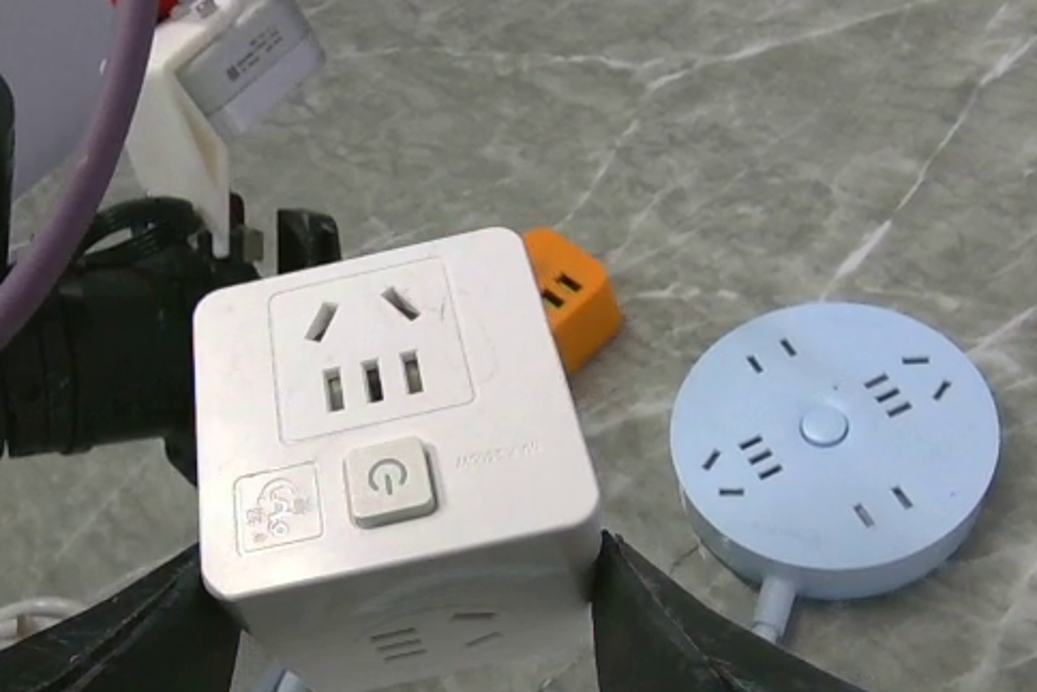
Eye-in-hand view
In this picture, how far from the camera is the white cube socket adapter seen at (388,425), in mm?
Maybe 129 mm.
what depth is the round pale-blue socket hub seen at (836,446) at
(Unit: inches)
Roughly 10.7 in from the viewpoint.
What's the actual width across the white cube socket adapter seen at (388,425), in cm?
Around 5.8 cm across.
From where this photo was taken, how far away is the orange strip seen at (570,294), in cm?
Depth: 33.7 cm.
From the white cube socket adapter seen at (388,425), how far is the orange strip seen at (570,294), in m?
0.224 m
